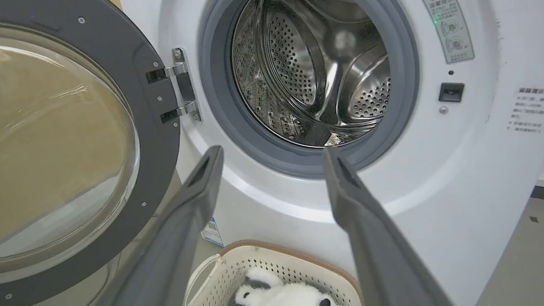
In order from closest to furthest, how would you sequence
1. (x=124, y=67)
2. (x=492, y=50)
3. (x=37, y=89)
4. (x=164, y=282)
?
(x=164, y=282) < (x=492, y=50) < (x=37, y=89) < (x=124, y=67)

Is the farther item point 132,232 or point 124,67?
point 132,232

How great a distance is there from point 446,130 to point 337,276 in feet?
1.02

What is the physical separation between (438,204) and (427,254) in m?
0.10

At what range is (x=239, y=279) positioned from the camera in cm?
55.8

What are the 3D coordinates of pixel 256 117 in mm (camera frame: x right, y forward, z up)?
(-34, 513, 74)

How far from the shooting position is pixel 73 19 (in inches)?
11.59

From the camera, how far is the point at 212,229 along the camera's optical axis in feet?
2.14

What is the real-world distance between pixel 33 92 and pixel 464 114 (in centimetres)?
51.0

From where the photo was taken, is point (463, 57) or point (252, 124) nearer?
point (463, 57)

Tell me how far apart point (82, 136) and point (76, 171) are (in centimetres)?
5.2

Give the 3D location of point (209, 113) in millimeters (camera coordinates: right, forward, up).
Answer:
(-119, 469, 75)

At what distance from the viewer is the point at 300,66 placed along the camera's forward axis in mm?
699

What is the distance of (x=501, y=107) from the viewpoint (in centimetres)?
24.2

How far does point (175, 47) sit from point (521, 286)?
2.819 feet

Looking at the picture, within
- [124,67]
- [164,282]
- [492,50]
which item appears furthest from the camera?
[124,67]

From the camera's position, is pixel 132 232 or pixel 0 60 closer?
pixel 0 60

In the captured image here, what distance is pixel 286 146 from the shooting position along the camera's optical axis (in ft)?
1.56

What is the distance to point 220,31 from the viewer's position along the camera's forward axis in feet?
1.24

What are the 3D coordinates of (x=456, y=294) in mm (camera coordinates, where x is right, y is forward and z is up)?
(288, 393, -221)

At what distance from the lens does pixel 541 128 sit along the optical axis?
0.23 metres

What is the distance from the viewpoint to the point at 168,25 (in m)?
0.40

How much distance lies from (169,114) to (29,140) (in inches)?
7.68
